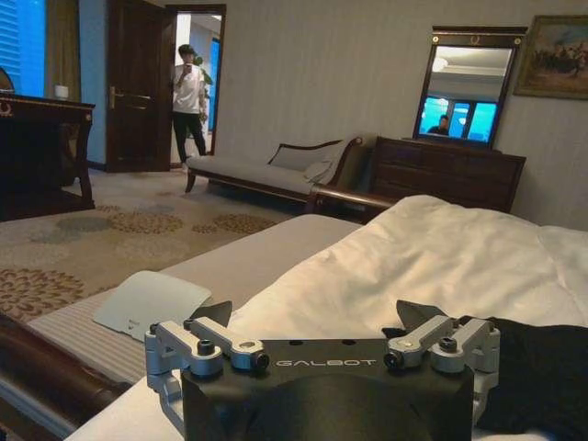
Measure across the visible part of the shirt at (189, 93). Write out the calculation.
True size ≈ 48.0 cm
Edge pixels: (189, 73), (189, 113)
Size in pixels = 113 - 73 = 40 px
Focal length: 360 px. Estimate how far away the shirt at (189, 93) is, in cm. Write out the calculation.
Depth = focal length * true size / size in pixels = 360 * 48.0 / 40 = 432.0 cm
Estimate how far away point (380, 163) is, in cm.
319.1
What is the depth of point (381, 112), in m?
3.588
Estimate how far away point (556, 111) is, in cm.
299.7
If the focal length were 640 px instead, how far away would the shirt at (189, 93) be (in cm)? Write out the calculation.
Depth = focal length * true size / size in pixels = 640 * 48.0 / 40 = 768.0 cm
